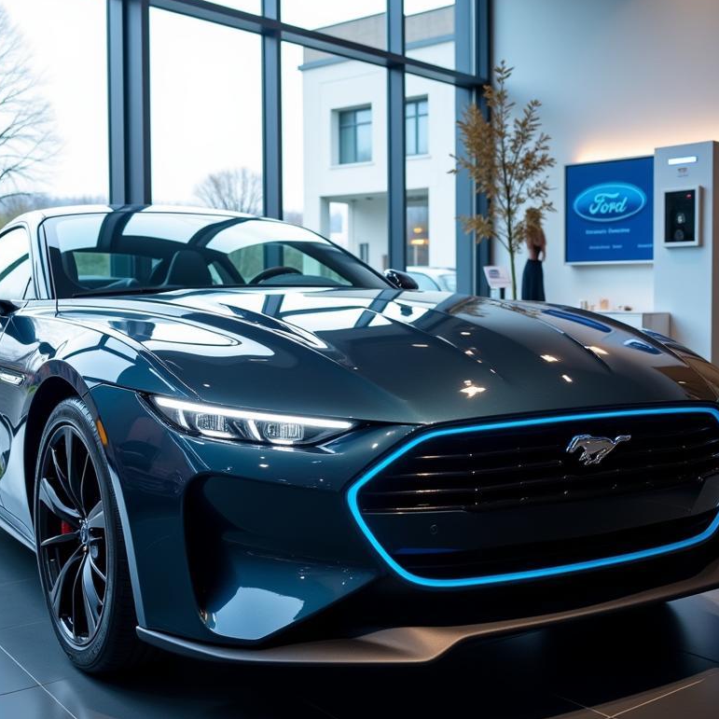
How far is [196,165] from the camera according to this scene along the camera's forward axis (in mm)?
6650

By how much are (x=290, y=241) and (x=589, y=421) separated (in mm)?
1485

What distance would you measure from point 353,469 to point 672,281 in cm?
512

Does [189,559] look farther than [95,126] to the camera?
No

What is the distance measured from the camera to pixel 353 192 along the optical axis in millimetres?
7817

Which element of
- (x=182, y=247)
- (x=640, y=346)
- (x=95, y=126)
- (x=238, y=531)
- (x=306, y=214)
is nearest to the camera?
(x=238, y=531)

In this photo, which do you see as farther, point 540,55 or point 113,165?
point 540,55

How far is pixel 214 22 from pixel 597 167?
312 centimetres

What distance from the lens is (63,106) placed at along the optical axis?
19.7 feet

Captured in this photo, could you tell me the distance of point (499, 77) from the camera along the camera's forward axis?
8.46 m

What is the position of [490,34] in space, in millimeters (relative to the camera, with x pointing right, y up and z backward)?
(1144, 2836, -8674)

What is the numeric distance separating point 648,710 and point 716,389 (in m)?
0.67

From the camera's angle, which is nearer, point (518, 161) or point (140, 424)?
point (140, 424)

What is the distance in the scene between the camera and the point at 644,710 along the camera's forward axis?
6.31 feet

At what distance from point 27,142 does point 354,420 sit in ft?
15.7

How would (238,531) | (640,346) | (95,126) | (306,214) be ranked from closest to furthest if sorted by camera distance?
(238,531) → (640,346) → (95,126) → (306,214)

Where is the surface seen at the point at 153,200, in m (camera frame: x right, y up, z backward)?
(-1.31, 1.01, -6.24)

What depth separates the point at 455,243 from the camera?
8805 millimetres

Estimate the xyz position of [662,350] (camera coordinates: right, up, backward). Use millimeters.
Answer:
(675, 20, -2213)

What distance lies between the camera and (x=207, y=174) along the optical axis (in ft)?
22.1

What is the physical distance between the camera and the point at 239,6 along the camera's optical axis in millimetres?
6851

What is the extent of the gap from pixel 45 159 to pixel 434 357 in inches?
183

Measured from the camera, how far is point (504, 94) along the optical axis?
310 inches
